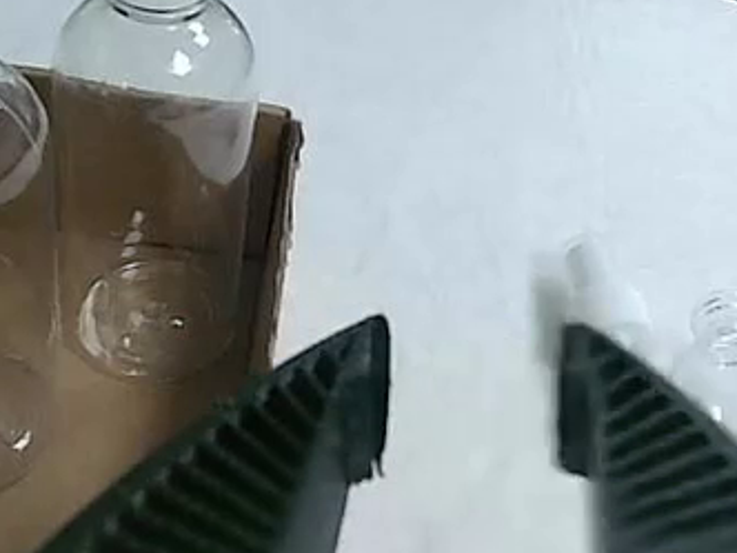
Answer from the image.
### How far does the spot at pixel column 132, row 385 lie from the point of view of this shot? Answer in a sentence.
From where the picture was taken, the spot at pixel column 132, row 385 is about 26.1 centimetres away.

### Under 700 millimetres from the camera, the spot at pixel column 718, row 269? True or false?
true

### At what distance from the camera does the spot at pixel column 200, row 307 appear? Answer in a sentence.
From the lens, the spot at pixel column 200, row 307 is about 26.0 centimetres away.

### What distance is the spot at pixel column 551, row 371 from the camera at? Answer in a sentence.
The spot at pixel column 551, row 371 has a depth from the camera of 29.8 centimetres.

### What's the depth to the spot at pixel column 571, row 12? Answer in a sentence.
The depth of the spot at pixel column 571, row 12 is 43.9 centimetres.

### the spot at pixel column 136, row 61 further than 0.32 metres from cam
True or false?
false

